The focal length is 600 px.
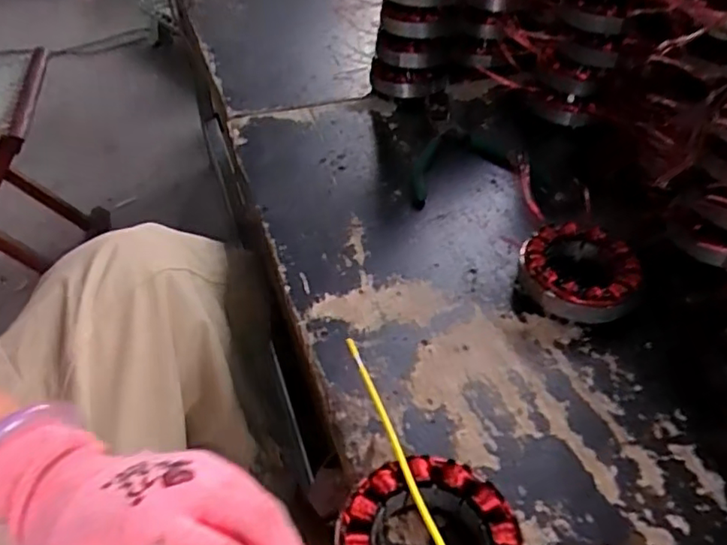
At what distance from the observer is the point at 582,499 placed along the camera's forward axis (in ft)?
1.09

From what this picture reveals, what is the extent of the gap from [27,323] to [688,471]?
1.437 feet

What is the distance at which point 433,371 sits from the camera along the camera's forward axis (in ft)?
1.30

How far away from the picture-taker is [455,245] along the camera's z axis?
496 millimetres

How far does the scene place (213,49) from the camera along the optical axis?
0.81 m

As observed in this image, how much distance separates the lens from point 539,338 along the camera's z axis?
421 mm

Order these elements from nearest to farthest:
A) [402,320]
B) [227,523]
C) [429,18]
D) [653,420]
[227,523] → [653,420] → [402,320] → [429,18]

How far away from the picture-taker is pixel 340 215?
0.53 metres

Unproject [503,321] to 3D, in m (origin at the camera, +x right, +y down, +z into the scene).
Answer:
(0.101, 0.035, 0.432)

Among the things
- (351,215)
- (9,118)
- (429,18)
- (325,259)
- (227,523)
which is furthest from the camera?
(9,118)

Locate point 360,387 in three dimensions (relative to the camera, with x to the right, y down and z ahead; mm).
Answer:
(-2, 73, 380)

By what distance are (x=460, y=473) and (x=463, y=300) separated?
16.5 centimetres

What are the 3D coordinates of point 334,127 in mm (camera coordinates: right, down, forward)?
(-30, -152, 631)

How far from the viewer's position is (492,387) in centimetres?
38.6

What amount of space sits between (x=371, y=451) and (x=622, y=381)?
174 mm

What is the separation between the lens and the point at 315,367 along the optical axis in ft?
1.30

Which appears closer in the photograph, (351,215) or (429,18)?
(351,215)

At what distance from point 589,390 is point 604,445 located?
4.1 centimetres

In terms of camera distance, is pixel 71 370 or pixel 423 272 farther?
pixel 423 272

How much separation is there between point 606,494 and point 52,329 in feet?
1.23

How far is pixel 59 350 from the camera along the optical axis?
1.325 feet

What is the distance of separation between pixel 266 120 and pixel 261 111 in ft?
0.07

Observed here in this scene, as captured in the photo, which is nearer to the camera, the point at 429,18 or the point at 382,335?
the point at 382,335
